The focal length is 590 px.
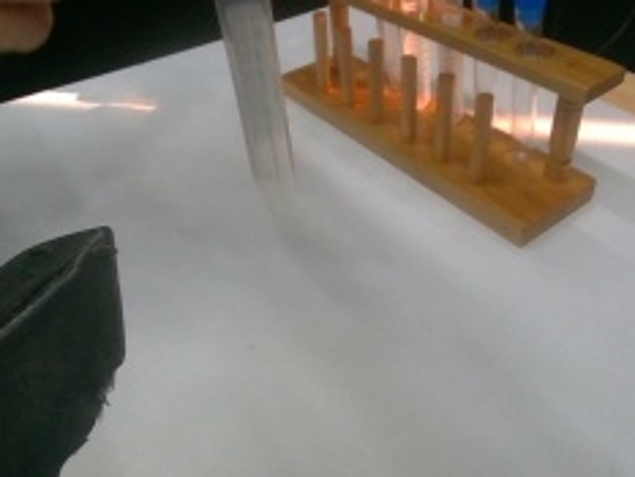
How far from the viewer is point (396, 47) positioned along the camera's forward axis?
41.6cm

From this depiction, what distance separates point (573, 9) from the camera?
143.7 cm

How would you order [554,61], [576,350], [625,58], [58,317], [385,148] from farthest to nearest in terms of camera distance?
[625,58]
[385,148]
[554,61]
[576,350]
[58,317]

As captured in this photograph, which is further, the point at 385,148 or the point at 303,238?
the point at 385,148

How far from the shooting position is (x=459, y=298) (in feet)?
0.97

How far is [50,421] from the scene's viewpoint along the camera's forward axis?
7.3cm

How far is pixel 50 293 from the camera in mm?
72

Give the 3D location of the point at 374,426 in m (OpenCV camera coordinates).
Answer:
(0.024, 0.078, 0.247)

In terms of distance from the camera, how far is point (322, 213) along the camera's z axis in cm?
35.3

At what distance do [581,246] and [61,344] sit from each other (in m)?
0.30

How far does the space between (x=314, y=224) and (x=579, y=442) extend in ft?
0.59

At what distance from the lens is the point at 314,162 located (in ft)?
1.29

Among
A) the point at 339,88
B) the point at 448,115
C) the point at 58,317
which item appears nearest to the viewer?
the point at 58,317

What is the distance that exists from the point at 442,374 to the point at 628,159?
0.706 feet

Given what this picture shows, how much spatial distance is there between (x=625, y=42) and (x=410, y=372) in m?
1.49

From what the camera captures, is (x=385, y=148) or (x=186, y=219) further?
(x=385, y=148)

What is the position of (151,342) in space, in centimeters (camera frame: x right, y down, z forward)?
(-7.9, 4.9, 29.0)

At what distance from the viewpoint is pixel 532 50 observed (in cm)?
31.3

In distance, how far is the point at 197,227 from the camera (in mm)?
351

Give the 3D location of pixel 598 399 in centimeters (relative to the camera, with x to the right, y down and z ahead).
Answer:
(12.0, 6.9, 24.8)

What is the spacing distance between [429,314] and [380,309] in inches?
0.95

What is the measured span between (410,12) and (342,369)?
22.8 cm
